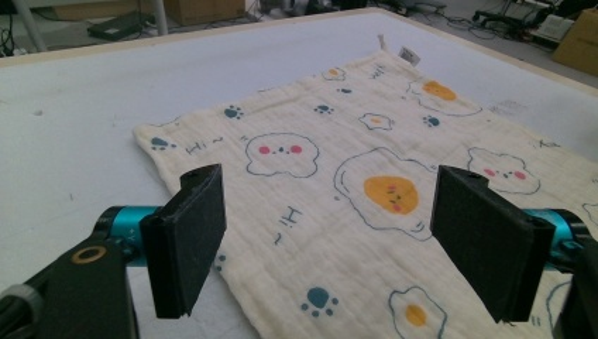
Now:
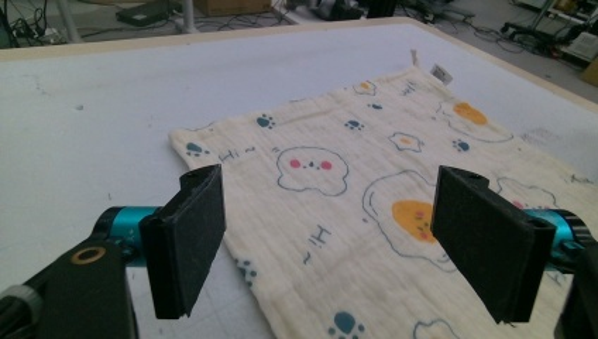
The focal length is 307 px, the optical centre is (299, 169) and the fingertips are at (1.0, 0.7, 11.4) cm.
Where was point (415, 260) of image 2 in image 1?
[388, 232]
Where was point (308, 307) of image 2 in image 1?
[279, 285]
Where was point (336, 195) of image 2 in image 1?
[307, 177]
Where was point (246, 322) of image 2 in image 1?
[217, 307]
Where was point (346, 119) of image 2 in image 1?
[315, 104]
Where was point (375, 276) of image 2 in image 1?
[349, 250]
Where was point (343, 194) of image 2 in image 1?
[314, 175]
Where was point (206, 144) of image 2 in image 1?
[172, 138]
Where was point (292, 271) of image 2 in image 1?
[263, 253]
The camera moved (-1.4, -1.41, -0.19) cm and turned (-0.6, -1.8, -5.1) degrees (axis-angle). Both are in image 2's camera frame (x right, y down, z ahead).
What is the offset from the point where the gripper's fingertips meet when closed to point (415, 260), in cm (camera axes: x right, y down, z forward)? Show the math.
Same point in image 1: (388, 232)
Lens distortion: small
With the camera's turn undone = (388, 232) rotated by (0.6, 1.8, 5.1) degrees = (392, 237)
Disparity in x = 392 - 415 = -23 px
Pixels from centre = 392 - 299 = 93 px
Depth = (focal length * move right - pixels from centre * move ahead) / disparity = (307 * (-1.4) - 93 * (-0.19)) / (-23) = (-429.8 - (-17.67)) / (-23) = -412.13 / (-23) = 17.9 cm
Right of the camera = (x - centre x) * depth / focal length = (415 - 299) * 17.9 / 307 = 6.8 cm
Down from the camera = (y - centre y) * depth / focal length = (260 - 169) * 17.9 / 307 = 5.3 cm
Offset = (right, down, depth) - fingertips = (6.8, 5.3, 17.9) - (1.0, 0.7, 11.4) = (5.8, 4.6, 6.5) cm
Between the fingers? no
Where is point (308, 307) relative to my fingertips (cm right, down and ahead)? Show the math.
Same point in image 1: (279, 285)
Lens distortion: small
With the camera's turn undone = (279, 285) rotated by (0.6, 1.8, 5.1) degrees = (279, 279)
Disparity in x = 279 - 308 = -29 px
Pixels from centre = 279 - 299 = -20 px
Depth = (focal length * move right - pixels from centre * move ahead) / disparity = (307 * (-1.4) - (-20) * (-0.19)) / (-29) = (-429.8 - 3.8) / (-29) = -433.6 / (-29) = 15.0 cm
Right of the camera = (x - centre x) * depth / focal length = (308 - 299) * 15.0 / 307 = 0.4 cm
Down from the camera = (y - centre y) * depth / focal length = (307 - 169) * 15.0 / 307 = 6.7 cm
Offset = (right, down, depth) - fingertips = (0.4, 6.7, 15.0) - (1.0, 0.7, 11.4) = (-0.6, 6.0, 3.6) cm
Between the fingers? no
